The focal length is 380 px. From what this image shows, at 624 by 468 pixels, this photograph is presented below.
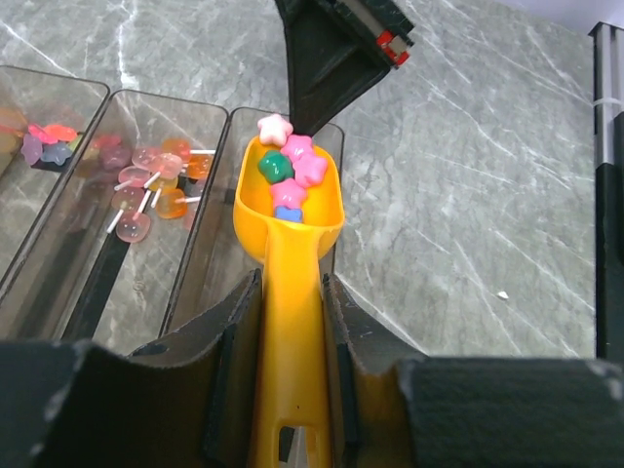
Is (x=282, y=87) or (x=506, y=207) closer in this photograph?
(x=506, y=207)

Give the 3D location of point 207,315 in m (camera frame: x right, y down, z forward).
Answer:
(-0.027, 0.021, 0.100)

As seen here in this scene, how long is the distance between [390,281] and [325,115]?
12.5 centimetres

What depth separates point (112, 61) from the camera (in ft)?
1.135

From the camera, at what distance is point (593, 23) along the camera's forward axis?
0.512 m

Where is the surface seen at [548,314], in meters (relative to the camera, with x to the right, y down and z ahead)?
(0.178, 0.058, 0.283)

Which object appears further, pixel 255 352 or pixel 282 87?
pixel 282 87

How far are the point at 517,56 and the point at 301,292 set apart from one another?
459mm

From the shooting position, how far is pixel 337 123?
34.9 centimetres

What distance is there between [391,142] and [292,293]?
0.816 feet

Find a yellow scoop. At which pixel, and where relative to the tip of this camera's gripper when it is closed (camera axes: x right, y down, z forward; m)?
(292, 278), offset (-0.001, -0.002, -0.008)

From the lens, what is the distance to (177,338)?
0.084 meters

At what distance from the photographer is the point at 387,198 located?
1.031 ft

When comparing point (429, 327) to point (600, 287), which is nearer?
point (429, 327)

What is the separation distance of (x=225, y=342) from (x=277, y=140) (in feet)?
0.624

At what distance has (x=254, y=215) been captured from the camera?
17.8 centimetres

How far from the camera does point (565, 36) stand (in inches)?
19.02

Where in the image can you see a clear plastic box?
(218, 209)

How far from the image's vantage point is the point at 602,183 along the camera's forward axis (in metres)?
0.359
